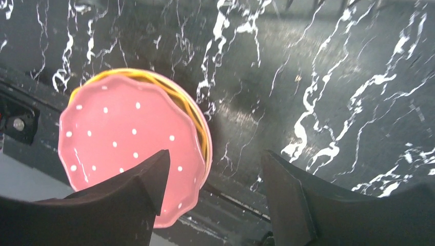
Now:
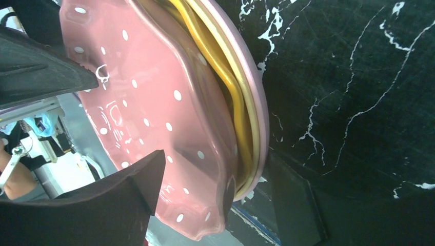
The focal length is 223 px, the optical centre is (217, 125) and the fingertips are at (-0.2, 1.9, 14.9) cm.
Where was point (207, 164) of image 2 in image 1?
[184, 173]
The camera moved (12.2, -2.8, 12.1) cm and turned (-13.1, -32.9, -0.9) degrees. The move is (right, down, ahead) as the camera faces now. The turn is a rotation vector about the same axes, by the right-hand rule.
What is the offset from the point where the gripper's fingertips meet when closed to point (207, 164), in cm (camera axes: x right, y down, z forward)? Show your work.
Same point in image 1: (184, 173)
Lens distortion: small
With the camera's turn undone = (184, 173) rotated by (13.1, 32.9, 0.9) degrees = (318, 122)
Parallax in x = 318 - 207 = 111 px
Pixels from centre = 318 - 217 = 101 px
Depth = (focal length · move right - pixels from centre · move ahead) / parallax = (223 · 12.2 - 101 · 12.1) / 111 = (2720.6 - 1222.1) / 111 = 1498.5 / 111 = 13.5 cm
Right of the camera = (x - centre x) · depth / focal length = (207 - 217) · 13.5 / 223 = -0.6 cm
Down from the camera = (y - centre y) · depth / focal length = (164 - 125) · 13.5 / 223 = 2.4 cm
Offset = (right, down, depth) - fingertips = (-0.6, 2.4, 13.5) - (-0.2, 1.9, 14.9) = (-0.4, 0.5, -1.4) cm
Between the fingers? yes
